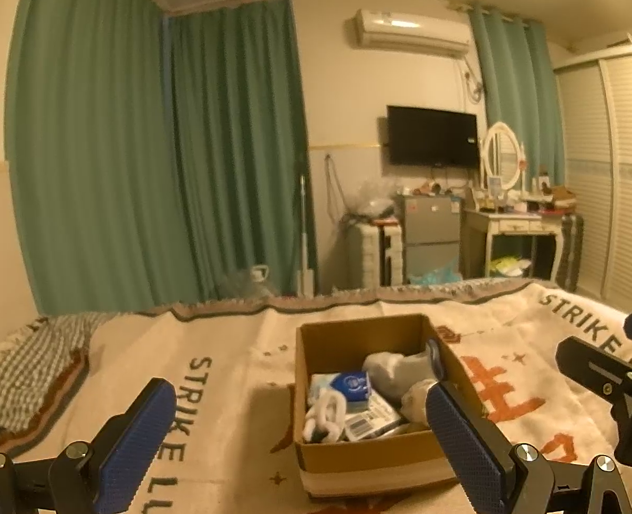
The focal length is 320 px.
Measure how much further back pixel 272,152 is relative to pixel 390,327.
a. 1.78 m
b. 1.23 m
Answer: a. 1.78 m
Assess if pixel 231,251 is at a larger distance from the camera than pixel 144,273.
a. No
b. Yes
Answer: b. Yes
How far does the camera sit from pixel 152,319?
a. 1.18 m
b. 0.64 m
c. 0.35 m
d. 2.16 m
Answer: b. 0.64 m
